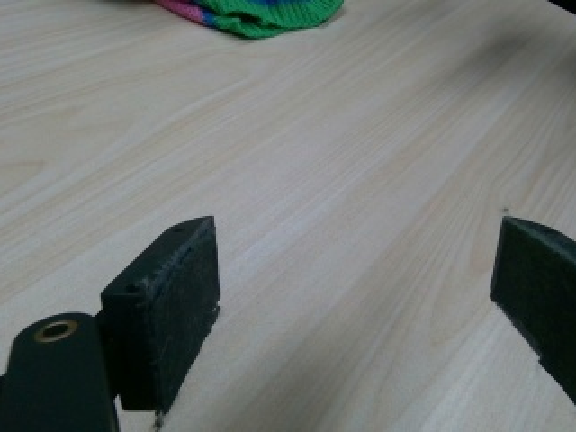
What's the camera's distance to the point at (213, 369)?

Around 5.3 inches.

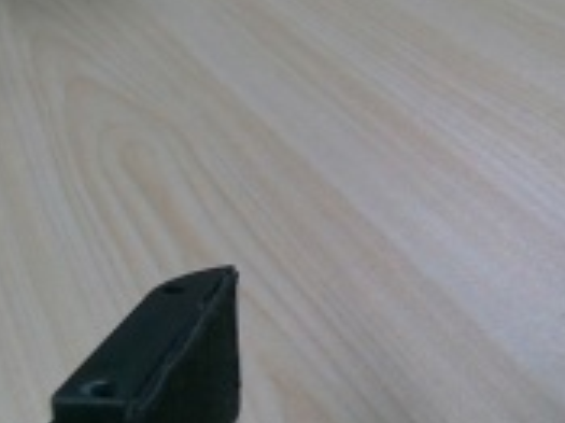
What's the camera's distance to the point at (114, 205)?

Around 8.1 inches.

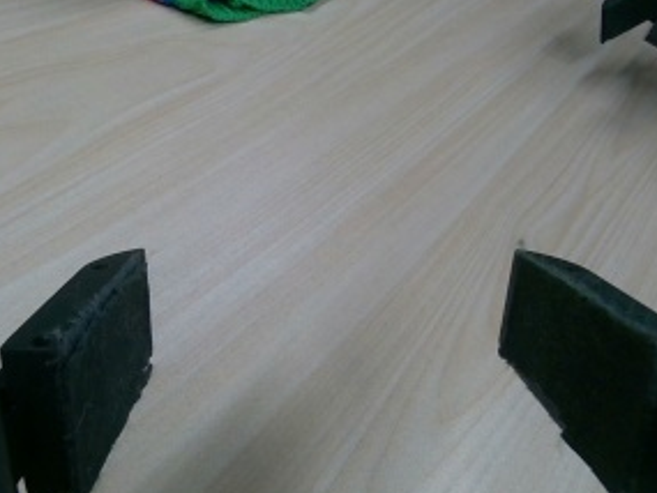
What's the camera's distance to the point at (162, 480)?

Around 4.9 inches.

